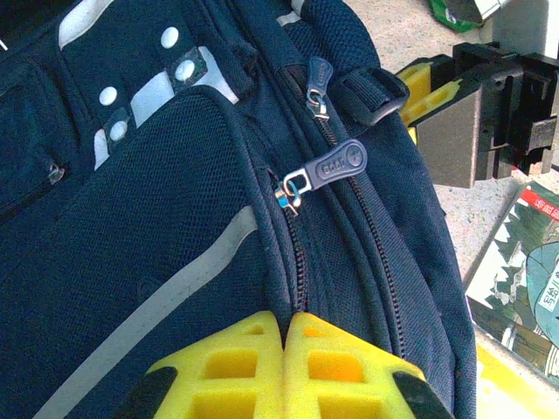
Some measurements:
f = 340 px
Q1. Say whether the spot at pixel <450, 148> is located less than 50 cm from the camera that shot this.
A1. Yes

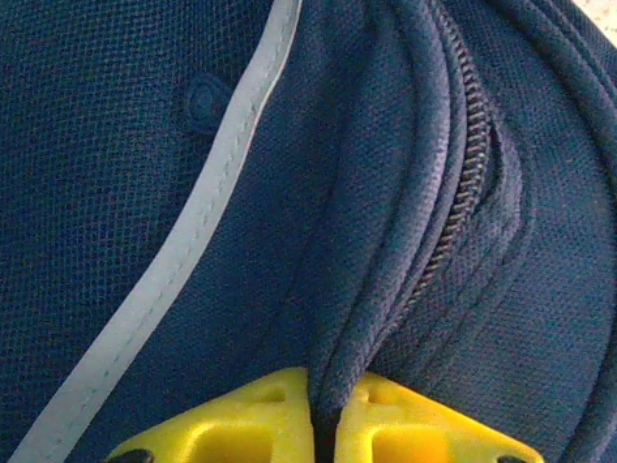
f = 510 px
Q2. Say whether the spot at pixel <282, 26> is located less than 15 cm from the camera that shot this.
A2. Yes

